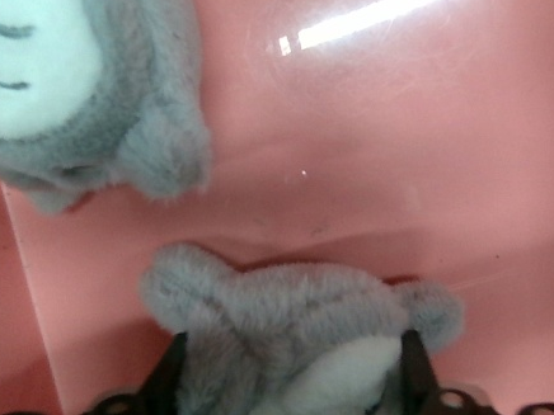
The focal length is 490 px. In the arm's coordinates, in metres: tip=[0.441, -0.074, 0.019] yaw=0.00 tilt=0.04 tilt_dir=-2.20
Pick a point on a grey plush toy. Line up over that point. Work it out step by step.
Grey plush toy: at (301, 355)
Spot straight below the gripper: (296, 352)
Error right in the image: about 0.003 m
Error up in the image: about 0.011 m
Image right, in the arm's axes = (cos(yaw), sin(yaw)) = (cos(0.00), sin(0.00)) = (1.000, 0.000)
Image up, in the arm's axes = (-sin(yaw), cos(yaw)) = (0.000, 1.000)
Move = error right * image right + error up * image up = 0.003 * (1.000, 0.000) + 0.011 * (0.000, 1.000) = (0.003, 0.011) m
Target = tip + move = (0.441, -0.074) + (0.003, 0.011) = (0.444, -0.063) m
Length of the move = sqrt(0.003^2 + 0.011^2) = 0.011 m
Lined up to begin with (within 0.02 m)? 0.011 < 0.02, so yes
